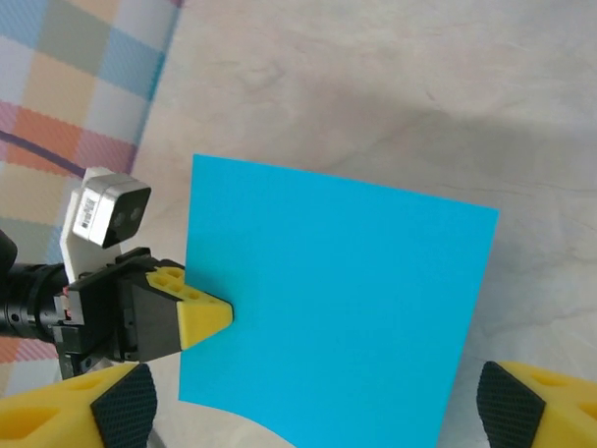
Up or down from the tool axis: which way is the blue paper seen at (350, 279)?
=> down
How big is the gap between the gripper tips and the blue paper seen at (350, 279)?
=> approximately 137 mm
